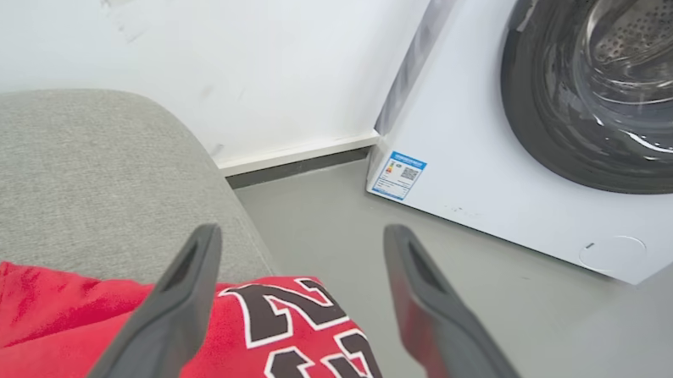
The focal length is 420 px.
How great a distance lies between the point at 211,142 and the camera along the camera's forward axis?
0.67 m

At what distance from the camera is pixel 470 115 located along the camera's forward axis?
0.70m

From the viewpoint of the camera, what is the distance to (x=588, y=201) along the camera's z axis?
779 millimetres

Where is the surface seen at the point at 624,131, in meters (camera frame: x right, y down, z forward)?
(0.421, -0.085, 0.641)

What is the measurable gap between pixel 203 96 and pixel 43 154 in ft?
1.14

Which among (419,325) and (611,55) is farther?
(611,55)

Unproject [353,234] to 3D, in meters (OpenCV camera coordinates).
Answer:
(0.030, 0.084, 0.784)

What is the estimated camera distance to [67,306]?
181mm

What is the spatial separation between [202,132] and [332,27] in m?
0.26

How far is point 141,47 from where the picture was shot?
1.647 feet

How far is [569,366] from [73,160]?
862 mm

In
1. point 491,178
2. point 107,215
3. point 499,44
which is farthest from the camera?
point 491,178

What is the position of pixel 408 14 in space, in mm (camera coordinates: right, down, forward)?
(118, -289, 714)

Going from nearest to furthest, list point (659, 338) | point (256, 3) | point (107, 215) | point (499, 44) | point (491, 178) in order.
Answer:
1. point (107, 215)
2. point (256, 3)
3. point (499, 44)
4. point (491, 178)
5. point (659, 338)

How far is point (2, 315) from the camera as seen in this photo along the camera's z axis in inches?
6.75

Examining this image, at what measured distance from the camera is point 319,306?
23.3 centimetres

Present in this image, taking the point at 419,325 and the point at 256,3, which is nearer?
the point at 419,325

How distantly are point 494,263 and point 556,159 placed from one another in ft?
0.92

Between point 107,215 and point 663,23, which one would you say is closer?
point 107,215

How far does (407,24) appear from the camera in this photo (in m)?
0.73

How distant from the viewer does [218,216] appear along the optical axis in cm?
30.0

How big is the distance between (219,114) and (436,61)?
34.0 cm

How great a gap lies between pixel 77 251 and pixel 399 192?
67.5cm
